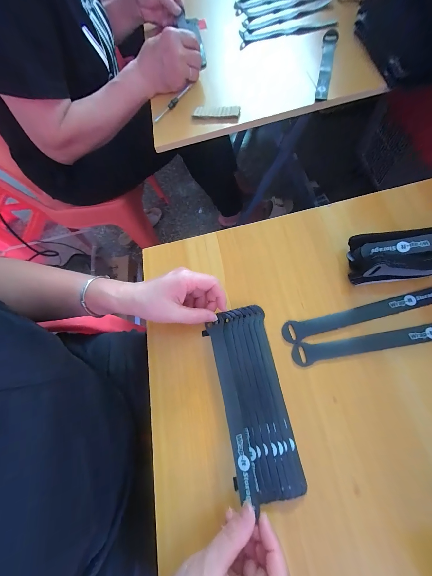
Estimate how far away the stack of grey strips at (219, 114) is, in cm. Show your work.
Edge pixels: (192, 114), (240, 113)
Physical span ≈ 8.4 cm
Apparent span = √((240 - 192)² + (114 - 113)²) = 48 px
Focal length ≈ 230 px
Distance from the camera = focal length × physical span / apparent span = 230 × 8.4 / 48 = 40.2 cm
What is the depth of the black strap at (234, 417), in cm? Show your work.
Edge pixels: (219, 313), (257, 522)
Physical span ≈ 23.7 cm
Apparent span = √((257 - 219)² + (522 - 313)²) = 212 px
Distance from the camera = focal length × physical span / apparent span = 230 × 23.7 / 212 = 25.7 cm
